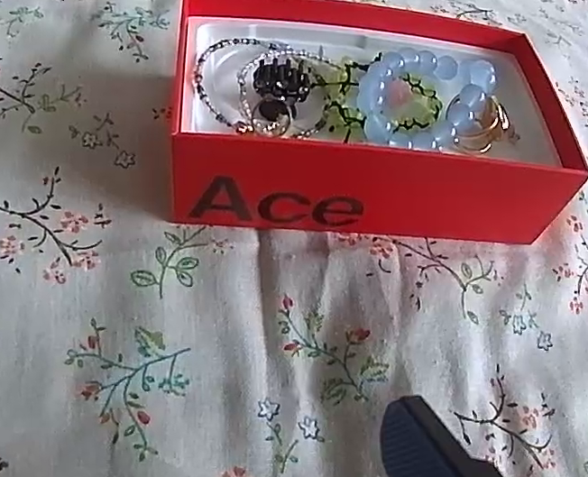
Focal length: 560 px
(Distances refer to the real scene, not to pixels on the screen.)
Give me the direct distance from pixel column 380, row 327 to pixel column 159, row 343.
88 mm
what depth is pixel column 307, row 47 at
257 mm
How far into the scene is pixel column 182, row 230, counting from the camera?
234 mm
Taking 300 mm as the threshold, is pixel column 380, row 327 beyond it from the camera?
no
